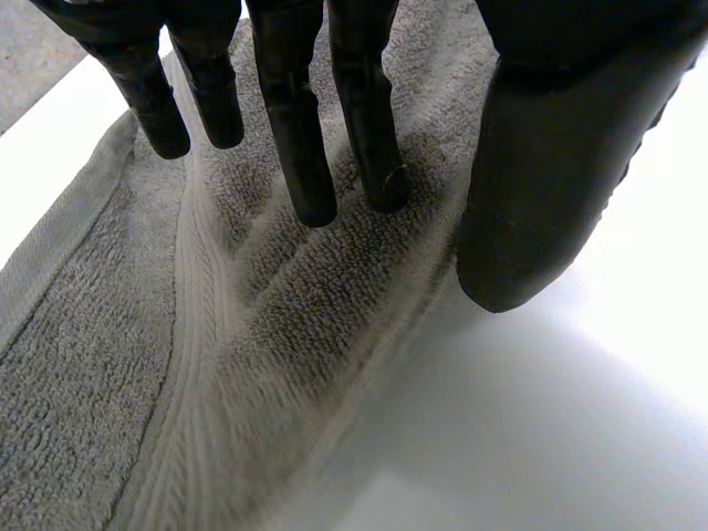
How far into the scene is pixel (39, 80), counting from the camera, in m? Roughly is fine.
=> 0.54 meters
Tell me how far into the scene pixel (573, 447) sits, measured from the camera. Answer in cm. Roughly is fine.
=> 15 centimeters
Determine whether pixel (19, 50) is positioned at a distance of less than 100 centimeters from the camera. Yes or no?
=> Yes
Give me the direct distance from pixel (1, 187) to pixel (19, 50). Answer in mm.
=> 207 millimeters
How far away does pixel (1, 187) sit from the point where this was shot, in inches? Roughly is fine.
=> 17 inches
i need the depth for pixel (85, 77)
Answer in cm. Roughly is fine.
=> 51 centimeters
